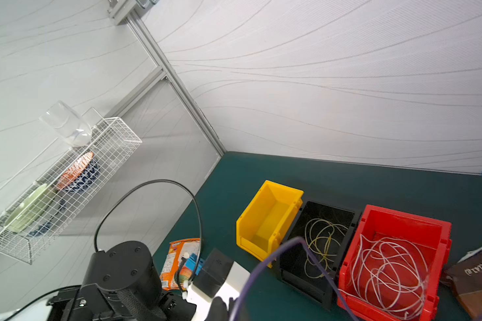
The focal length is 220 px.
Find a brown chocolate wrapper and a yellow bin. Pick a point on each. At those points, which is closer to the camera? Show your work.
Brown chocolate wrapper: at (473, 276), depth ≈ 34.7 cm
Yellow bin: at (263, 223), depth ≈ 61.8 cm
Depths: 34.7 < 61.8
Closer to the camera: brown chocolate wrapper
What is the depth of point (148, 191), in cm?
80.5
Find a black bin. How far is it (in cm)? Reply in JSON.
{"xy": [291, 261], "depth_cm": 50.9}
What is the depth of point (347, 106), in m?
0.54
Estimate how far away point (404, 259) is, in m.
0.41
